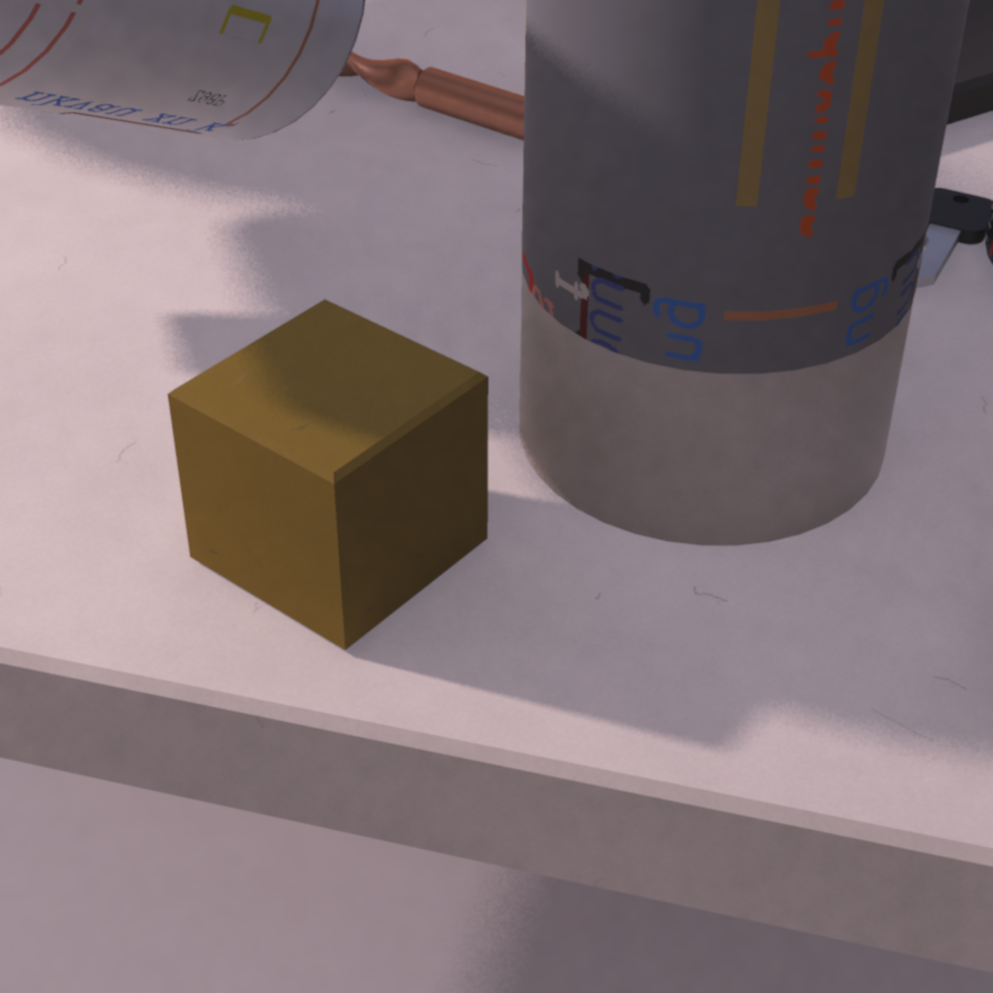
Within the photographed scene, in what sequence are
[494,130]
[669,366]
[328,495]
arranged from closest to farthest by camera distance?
[328,495] → [669,366] → [494,130]

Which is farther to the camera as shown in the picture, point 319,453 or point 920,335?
point 920,335

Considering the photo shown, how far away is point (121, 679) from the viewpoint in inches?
11.91

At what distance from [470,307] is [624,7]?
132 mm

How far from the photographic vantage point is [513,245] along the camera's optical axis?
0.417m

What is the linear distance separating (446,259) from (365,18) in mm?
143

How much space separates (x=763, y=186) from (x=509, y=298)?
0.124 metres

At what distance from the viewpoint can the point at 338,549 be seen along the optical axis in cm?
29.1

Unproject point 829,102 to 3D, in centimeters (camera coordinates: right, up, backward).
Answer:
(5.3, 6.3, -27.4)

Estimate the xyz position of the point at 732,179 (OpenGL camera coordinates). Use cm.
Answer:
(3.9, 5.2, -28.1)

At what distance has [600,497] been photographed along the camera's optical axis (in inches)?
13.09

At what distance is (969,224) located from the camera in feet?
1.375

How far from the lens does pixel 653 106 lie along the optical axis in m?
0.278

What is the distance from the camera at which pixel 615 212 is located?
0.963 feet

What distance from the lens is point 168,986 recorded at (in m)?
1.282

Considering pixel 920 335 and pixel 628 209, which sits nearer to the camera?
pixel 628 209

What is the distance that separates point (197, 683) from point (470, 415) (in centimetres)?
6.7
